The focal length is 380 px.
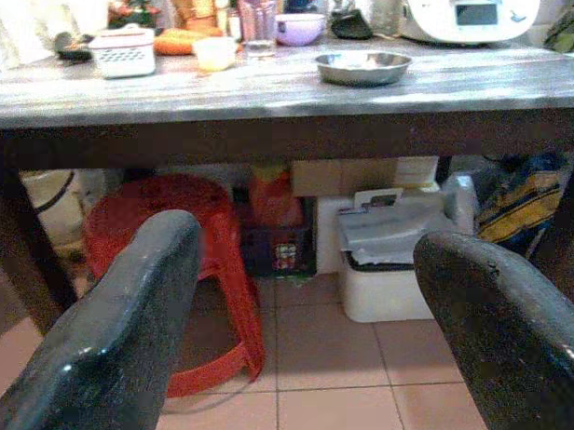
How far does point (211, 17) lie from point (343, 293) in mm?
828

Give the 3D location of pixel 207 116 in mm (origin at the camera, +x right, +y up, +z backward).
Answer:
(-106, 130, -502)

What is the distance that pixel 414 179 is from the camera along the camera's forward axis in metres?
1.145

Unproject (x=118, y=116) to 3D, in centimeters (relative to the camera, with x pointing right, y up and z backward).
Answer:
(-22.3, 13.0, -50.0)

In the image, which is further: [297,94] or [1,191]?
[1,191]

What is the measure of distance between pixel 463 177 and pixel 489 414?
122.4 cm

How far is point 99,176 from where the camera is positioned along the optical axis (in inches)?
43.33

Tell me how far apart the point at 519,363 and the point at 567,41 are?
1.272 metres

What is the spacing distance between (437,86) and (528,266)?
21.67 inches

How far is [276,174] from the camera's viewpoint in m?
1.123

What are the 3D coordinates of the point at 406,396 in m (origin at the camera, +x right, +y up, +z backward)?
(0.286, -0.436, -0.902)

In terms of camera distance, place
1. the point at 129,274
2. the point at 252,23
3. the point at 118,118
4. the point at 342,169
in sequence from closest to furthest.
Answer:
the point at 129,274
the point at 118,118
the point at 252,23
the point at 342,169

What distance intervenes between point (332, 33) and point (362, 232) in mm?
548

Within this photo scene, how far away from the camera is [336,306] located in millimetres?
1149

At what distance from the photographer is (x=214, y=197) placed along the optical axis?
808mm

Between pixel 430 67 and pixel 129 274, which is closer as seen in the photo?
pixel 129 274

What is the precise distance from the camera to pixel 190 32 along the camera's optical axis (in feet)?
2.995

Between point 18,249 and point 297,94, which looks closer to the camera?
point 297,94

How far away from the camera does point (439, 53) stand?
2.596 feet

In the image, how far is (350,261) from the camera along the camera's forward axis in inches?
37.98

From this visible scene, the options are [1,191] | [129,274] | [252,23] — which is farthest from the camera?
[252,23]

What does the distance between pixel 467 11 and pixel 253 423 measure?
3.411ft

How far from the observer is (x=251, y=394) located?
0.924m
